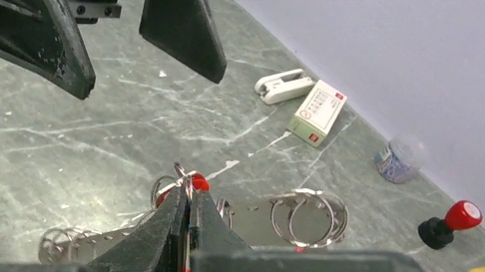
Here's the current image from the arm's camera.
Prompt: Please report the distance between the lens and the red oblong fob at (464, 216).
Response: Maybe 0.492 metres.

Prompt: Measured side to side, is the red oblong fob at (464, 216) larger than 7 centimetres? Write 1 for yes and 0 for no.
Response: 0

